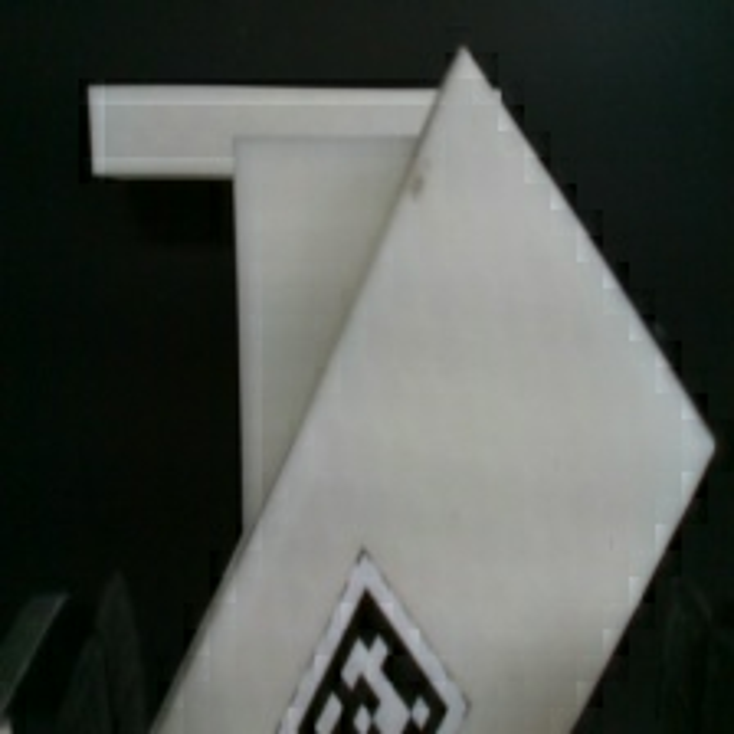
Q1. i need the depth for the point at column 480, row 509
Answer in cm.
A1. 8.9

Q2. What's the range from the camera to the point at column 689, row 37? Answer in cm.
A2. 24.7

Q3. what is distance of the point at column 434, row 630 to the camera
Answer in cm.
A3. 9.1

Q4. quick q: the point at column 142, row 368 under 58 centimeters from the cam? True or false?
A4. True.

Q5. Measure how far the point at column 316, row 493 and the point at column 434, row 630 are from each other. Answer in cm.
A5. 2.5

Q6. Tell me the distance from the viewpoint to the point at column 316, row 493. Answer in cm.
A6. 8.9

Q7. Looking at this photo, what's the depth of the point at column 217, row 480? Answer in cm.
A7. 25.7

